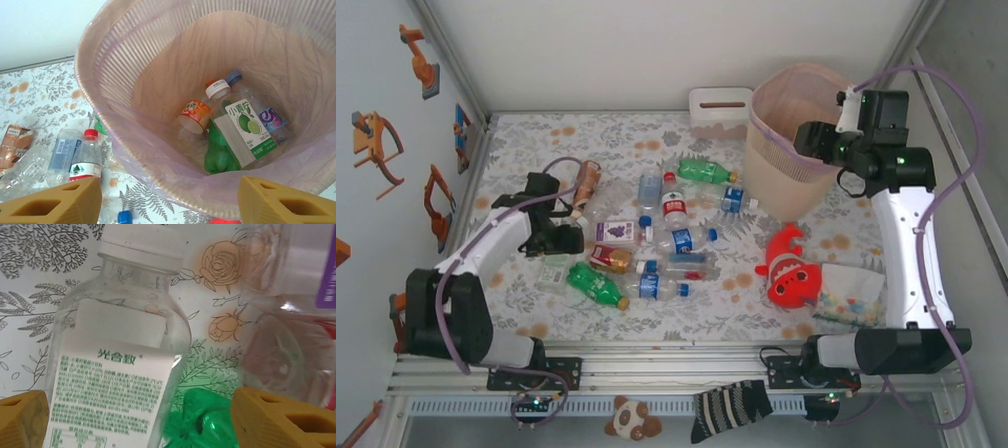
[request] Do the fingers need to come up or go down in the wrist cam's view to aim at the green bottle @ [199, 425]?
Options: up | down
[reply] down
[request] would 3.4 cm of forward travel leave the gripper short of the green bottle @ [199, 425]
Options: No | Yes
[reply] No
[request] Camera view: the green bottle @ [199, 425] left or right of the gripper?
Options: left | right
[reply] right
